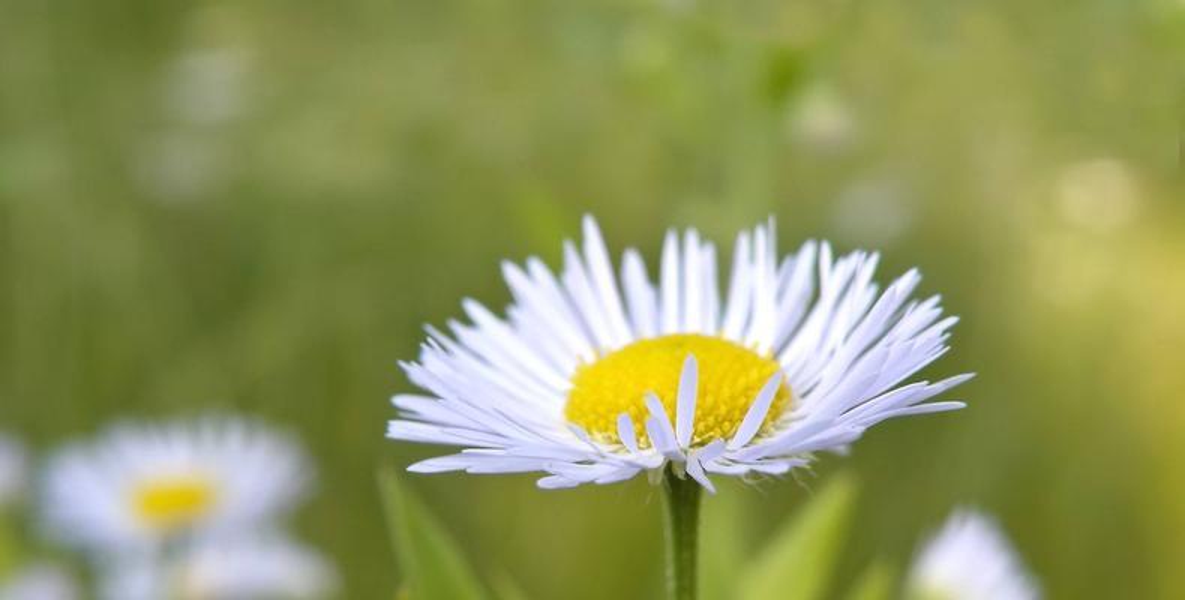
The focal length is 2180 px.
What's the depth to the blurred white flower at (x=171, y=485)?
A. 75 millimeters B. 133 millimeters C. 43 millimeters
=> B
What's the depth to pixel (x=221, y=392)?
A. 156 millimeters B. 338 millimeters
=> A
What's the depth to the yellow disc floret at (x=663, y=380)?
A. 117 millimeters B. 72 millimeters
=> B
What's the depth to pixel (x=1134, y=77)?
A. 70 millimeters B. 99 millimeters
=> B
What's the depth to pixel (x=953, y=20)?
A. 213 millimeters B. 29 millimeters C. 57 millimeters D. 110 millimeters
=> D
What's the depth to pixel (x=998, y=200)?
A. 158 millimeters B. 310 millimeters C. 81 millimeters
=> A
